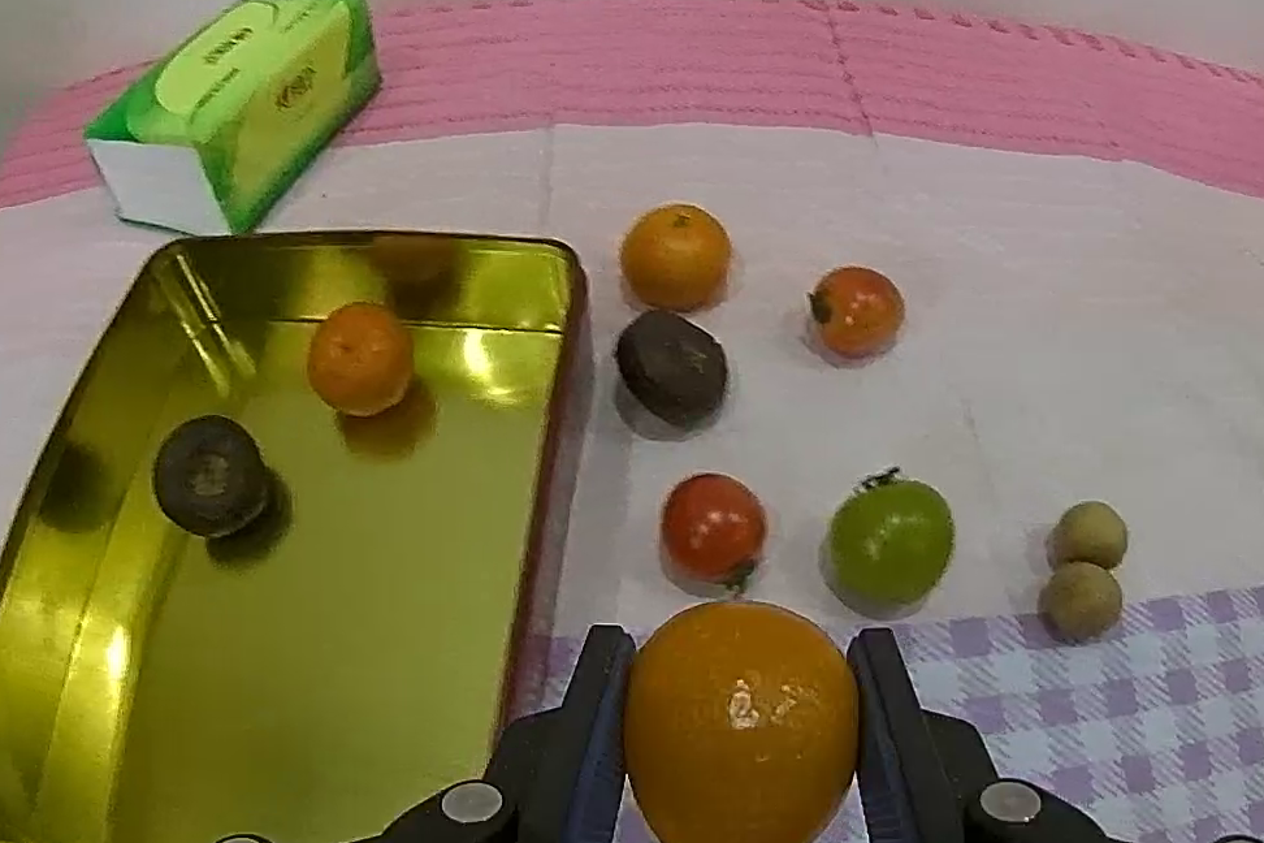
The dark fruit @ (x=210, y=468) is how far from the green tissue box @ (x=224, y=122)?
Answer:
approx. 6.4in
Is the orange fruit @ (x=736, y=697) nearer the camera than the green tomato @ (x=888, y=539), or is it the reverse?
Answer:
the orange fruit
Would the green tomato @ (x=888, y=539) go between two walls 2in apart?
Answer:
yes
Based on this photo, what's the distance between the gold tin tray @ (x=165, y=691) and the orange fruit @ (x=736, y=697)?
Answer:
approx. 8.6in
